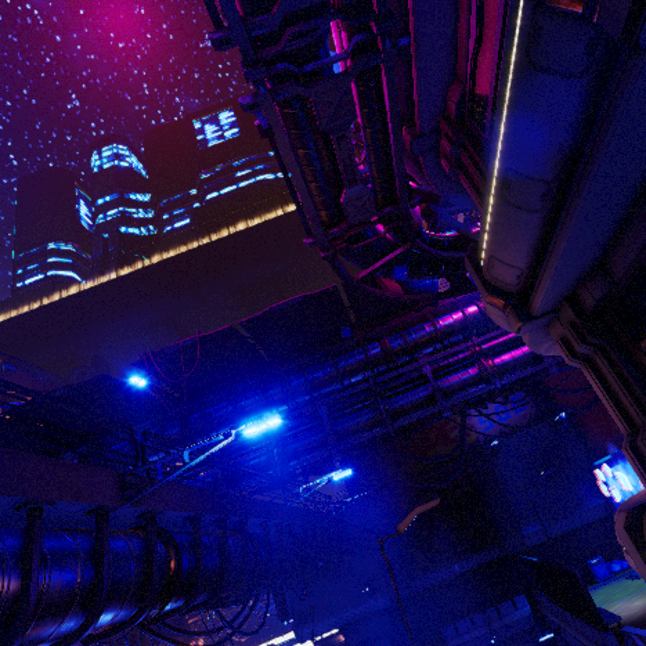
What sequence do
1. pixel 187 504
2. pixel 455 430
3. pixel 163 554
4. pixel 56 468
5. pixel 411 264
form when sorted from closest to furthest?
pixel 56 468
pixel 163 554
pixel 187 504
pixel 411 264
pixel 455 430

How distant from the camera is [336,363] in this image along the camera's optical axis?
68.9 feet

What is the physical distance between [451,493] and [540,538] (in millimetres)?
5636

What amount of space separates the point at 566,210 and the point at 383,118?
5139mm

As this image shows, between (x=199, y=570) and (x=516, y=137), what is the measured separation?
11365mm

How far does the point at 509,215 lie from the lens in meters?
5.62

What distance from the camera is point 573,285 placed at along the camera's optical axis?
6270mm

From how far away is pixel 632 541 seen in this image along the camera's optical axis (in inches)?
213

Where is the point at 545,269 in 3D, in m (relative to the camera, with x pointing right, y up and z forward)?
(3.09, 0.75, 5.78)

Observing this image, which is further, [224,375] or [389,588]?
[389,588]

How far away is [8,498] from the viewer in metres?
6.85

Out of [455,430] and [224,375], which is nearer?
[224,375]

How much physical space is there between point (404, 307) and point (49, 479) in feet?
51.4

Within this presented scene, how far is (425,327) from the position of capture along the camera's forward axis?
814 inches

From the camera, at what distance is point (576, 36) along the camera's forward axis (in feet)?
11.1

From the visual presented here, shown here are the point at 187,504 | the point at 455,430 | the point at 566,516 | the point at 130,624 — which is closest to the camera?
the point at 130,624

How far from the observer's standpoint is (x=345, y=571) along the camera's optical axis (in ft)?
89.4

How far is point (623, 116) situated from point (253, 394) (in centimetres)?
1943

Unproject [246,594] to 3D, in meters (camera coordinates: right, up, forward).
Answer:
(-2.38, -8.86, 15.24)

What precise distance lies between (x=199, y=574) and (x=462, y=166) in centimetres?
1111

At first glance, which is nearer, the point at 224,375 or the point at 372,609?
the point at 224,375

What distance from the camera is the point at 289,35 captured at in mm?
6550

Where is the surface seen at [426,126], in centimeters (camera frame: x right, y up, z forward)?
(221, 414, 897)
